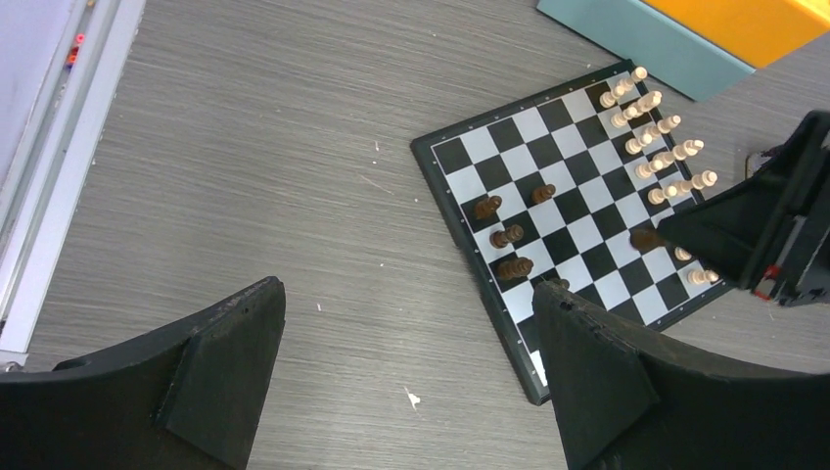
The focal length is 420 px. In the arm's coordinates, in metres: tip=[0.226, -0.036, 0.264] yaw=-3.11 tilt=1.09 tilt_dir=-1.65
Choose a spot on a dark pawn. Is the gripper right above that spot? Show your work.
Dark pawn: pixel (505, 237)
Spot straight below the gripper: (356, 312)
Offset right in the image ≈ 0.128 m
Offset up in the image ≈ 0.066 m
Image right, in the arm's axes = (cos(yaw), sin(yaw)) = (cos(-3.11), sin(-3.11)) = (-1.000, -0.032)
Image up, in the arm's axes = (-sin(yaw), cos(yaw)) = (0.032, -1.000)
Move = offset right × image right + offset up × image up = 0.128 × (-1.000, -0.032) + 0.066 × (0.032, -1.000) = (-0.126, -0.070) m
Target = tip + move = (0.226, -0.036) + (-0.126, -0.070) = (0.100, -0.106) m
Distance to move = √((-0.126)² + (-0.070)²) = 0.144 m
Lined up (within 0.02 m)? 0.144 ≥ 0.02, so no
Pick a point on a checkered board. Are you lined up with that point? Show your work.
Checkered board: pixel (545, 141)
Spot straight below the gripper: (356, 312)
Offset right in the image ≈ 0.190 m
Offset up in the image ≈ 0.176 m
Image right, in the arm's axes = (cos(yaw), sin(yaw)) = (cos(-3.11), sin(-3.11)) = (-1.000, -0.032)
Image up, in the arm's axes = (-sin(yaw), cos(yaw)) = (0.032, -1.000)
Move = offset right × image right + offset up × image up = 0.190 × (-1.000, -0.032) + 0.176 × (0.032, -1.000) = (-0.184, -0.182) m
Target = tip + move = (0.226, -0.036) + (-0.184, -0.182) = (0.042, -0.218) m
Distance to move = √((-0.184)² + (-0.182)²) = 0.259 m
Lined up (within 0.02 m)? 0.259 ≥ 0.02, so no
